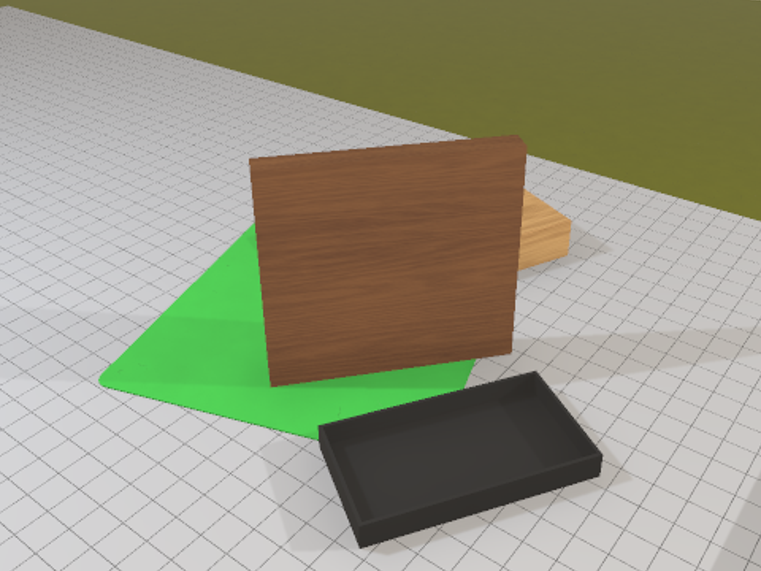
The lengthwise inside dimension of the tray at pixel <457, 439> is 154 millimetres.
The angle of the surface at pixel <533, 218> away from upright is 90°.
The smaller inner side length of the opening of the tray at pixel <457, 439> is 82 millimetres.
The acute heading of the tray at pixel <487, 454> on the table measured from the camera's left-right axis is 19°.
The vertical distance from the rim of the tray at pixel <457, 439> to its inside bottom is 16 millimetres.
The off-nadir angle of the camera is 57°.
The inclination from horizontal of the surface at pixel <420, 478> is 0°.
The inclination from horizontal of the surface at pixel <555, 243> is 90°.
